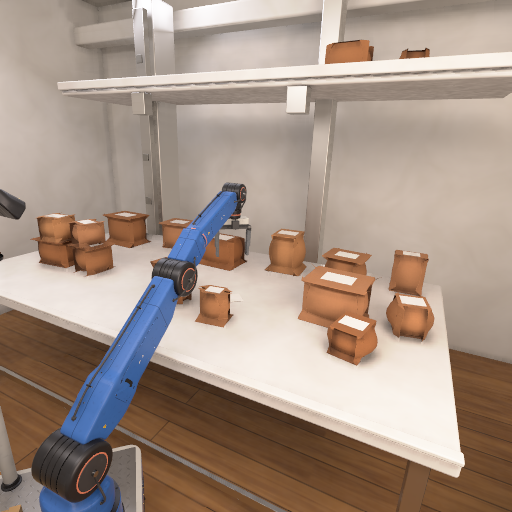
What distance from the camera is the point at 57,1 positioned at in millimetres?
2746

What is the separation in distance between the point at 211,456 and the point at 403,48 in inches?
102.74

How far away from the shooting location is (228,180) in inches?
115.97

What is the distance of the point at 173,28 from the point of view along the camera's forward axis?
2375 millimetres

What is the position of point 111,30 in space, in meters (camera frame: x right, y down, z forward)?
(-1.182, -1.845, 2.731)

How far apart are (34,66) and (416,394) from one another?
3407 mm

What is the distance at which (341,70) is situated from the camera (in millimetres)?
1459

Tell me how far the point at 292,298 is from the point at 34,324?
219.5cm

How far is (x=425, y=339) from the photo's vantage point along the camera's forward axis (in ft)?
4.271

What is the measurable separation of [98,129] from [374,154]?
8.563 feet

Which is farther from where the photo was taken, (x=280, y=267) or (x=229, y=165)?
(x=229, y=165)

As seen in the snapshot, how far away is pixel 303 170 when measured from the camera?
103.54 inches

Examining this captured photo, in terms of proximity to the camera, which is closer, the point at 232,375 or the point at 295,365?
the point at 232,375

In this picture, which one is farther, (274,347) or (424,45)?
(424,45)

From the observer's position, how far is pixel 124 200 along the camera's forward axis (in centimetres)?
355.7

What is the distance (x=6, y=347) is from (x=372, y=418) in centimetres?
250.4

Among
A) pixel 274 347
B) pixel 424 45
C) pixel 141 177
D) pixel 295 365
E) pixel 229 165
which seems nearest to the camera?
pixel 295 365

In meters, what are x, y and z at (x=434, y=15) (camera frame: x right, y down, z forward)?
(1.083, -1.459, 2.026)

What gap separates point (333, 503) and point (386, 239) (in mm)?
1728

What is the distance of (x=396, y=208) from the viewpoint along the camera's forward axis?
7.900ft

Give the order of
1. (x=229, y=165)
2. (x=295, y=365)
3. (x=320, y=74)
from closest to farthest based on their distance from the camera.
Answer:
(x=295, y=365)
(x=320, y=74)
(x=229, y=165)

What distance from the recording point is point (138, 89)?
1971mm

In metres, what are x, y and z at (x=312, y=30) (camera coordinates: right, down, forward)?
(0.396, -1.579, 2.338)
